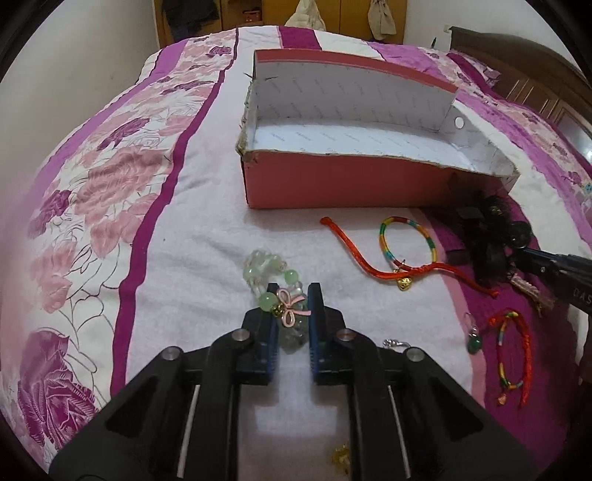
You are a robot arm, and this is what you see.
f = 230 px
the bed located at column 207, row 266 depth value - 5 inches
the surface at column 133, row 161 camera depth - 8 inches
the red box located at column 344, row 185 depth from viewpoint - 5 inches
range to the surface at column 302, row 345 - 4 inches
distance between the red box located at column 344, row 185 and the bed located at column 207, row 266 - 4 inches
the surface at column 366, row 308 depth estimate - 4 inches
the surface at column 455, row 234 camera range - 6 inches
